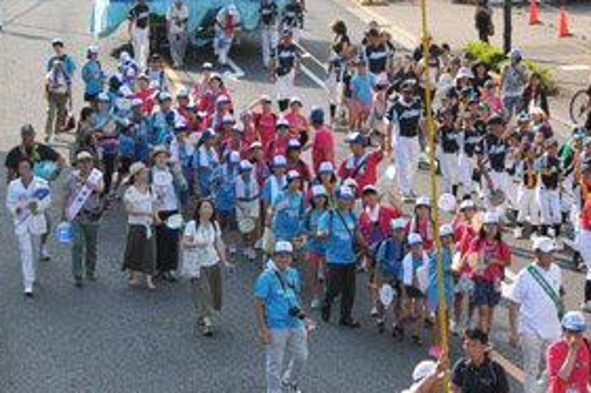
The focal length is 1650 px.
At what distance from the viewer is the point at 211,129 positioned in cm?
2101

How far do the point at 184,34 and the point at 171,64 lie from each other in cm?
91

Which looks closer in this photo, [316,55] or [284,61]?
[284,61]

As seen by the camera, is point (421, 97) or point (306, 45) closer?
point (421, 97)

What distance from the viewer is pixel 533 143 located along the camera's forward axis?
20509 mm

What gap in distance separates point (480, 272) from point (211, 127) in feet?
21.2

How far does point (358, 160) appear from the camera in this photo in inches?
763

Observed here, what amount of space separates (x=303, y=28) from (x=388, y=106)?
1406cm

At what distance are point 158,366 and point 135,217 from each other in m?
2.62

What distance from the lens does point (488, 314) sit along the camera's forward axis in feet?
52.0

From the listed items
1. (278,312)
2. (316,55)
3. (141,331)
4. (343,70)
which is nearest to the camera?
(278,312)

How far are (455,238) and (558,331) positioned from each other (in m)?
2.64

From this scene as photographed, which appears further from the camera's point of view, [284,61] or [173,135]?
[284,61]

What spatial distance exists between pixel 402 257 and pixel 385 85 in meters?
9.39

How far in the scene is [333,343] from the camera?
16.7 metres

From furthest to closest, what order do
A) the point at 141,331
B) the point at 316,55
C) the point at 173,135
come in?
the point at 316,55 > the point at 173,135 > the point at 141,331

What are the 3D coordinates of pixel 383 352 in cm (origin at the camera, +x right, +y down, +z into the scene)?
(88, 154, 1645)

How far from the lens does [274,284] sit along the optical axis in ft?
47.4

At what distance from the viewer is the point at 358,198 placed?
59.0ft

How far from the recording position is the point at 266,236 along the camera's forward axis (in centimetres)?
1840

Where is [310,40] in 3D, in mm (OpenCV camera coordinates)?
(326, -3457, 36663)

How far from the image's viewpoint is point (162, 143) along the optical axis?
21.1 meters

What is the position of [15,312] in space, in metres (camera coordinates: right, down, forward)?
(-2.98, 1.23, 17.80)
